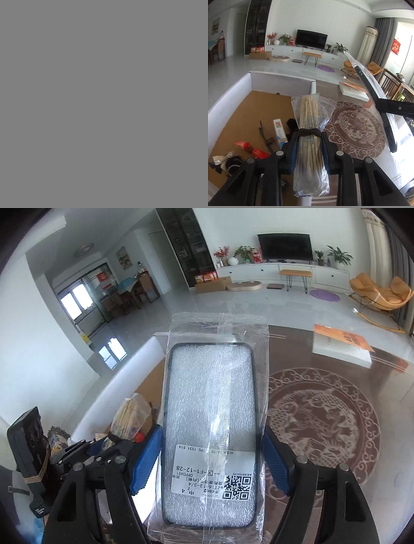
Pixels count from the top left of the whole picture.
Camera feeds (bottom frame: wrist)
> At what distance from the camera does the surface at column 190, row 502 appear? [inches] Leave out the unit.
3.8
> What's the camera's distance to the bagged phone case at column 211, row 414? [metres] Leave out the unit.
0.116
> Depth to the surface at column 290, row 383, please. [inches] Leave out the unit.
14.0
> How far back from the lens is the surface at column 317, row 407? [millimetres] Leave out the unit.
291
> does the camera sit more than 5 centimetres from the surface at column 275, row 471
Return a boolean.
True
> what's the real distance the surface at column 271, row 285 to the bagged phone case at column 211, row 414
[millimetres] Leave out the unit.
2809
